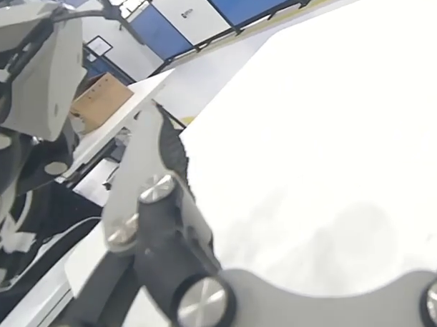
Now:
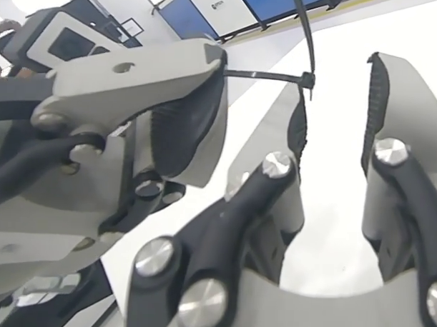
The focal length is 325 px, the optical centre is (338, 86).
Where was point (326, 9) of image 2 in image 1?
[298, 7]
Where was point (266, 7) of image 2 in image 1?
[237, 11]
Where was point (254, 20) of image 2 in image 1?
[227, 25]
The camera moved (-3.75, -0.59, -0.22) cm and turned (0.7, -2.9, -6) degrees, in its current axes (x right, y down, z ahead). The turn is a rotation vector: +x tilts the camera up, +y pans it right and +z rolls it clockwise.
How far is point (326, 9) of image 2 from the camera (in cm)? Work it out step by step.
Same point in image 1: (298, 7)
Lens distortion: small
With the camera's turn undone = (298, 7) rotated by (-0.7, 2.9, 6) degrees = (323, 9)
Parallax in x = 323 - 326 = -3 px, too small to triangulate
Estimated depth ≈ 335.3 cm
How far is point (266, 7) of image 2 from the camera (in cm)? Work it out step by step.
Same point in image 1: (237, 11)
Lens distortion: small
With the camera's turn undone = (237, 11) rotated by (-0.7, 2.9, 6) degrees = (263, 7)
Parallax in x = 263 - 266 = -3 px, too small to triangulate
Estimated depth ≈ 382.7 cm
